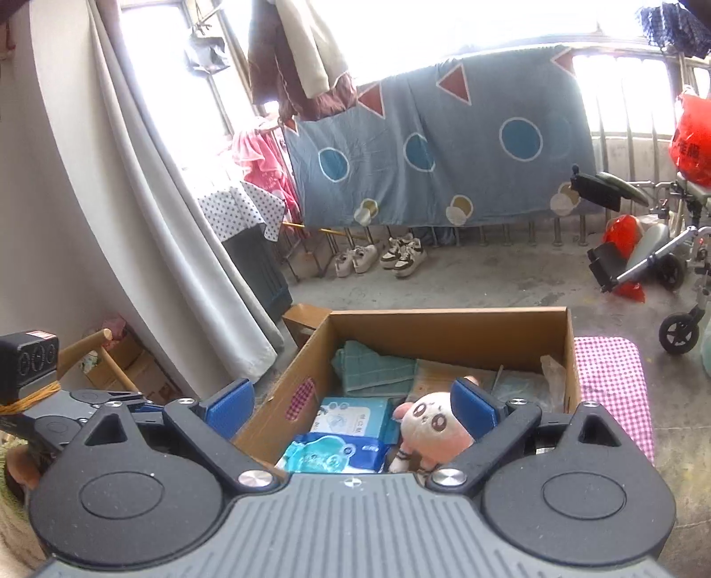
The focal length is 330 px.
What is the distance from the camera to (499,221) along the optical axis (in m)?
1.590

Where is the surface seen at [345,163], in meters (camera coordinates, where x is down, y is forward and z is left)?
(-0.810, 1.809, 0.048)

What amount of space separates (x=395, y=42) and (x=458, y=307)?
148.6cm

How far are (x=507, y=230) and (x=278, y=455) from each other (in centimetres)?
165.8

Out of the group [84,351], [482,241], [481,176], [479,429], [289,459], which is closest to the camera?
[479,429]

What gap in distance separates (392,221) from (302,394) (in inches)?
62.01

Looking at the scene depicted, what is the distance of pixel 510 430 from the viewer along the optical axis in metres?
0.071

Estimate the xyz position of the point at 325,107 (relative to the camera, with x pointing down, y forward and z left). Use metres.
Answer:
(-0.843, 1.247, 0.121)

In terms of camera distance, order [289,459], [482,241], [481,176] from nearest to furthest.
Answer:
[289,459], [481,176], [482,241]

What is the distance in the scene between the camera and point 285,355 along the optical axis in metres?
1.527

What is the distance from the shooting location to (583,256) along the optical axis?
1350 mm

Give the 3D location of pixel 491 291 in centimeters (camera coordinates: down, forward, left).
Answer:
(-5.8, 141.2, -62.4)

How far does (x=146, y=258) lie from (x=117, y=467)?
1.269 m

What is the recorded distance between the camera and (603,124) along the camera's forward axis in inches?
40.75

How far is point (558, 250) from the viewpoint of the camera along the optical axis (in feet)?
4.798

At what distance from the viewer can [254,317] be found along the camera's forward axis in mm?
1432

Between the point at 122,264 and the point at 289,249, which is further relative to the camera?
the point at 289,249

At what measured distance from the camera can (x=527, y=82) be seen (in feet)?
3.561

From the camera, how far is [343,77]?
1.270 m

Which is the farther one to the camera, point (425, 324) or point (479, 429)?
point (425, 324)

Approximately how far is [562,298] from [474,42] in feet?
4.400

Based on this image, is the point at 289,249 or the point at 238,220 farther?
the point at 289,249

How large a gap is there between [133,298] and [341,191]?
1335 millimetres
